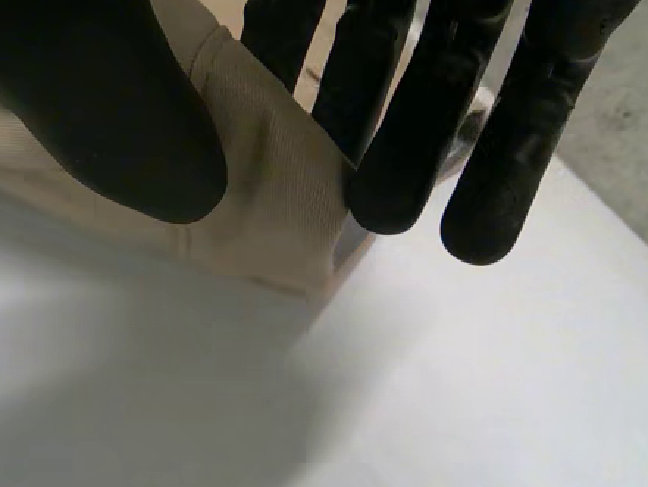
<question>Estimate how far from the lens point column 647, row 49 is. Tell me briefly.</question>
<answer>Around 59.2 centimetres.</answer>
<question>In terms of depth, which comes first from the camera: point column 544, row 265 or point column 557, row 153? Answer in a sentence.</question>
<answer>The closer one is point column 544, row 265.</answer>
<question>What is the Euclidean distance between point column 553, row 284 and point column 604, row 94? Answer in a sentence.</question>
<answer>That's roughly 25.4 centimetres.</answer>
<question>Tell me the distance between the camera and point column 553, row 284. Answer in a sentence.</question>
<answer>It's 49.2 centimetres away.</answer>
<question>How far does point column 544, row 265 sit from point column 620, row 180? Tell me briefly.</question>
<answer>Best guess: 20.1 centimetres.</answer>
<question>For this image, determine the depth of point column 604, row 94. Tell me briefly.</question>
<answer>Depth: 62.2 centimetres.</answer>
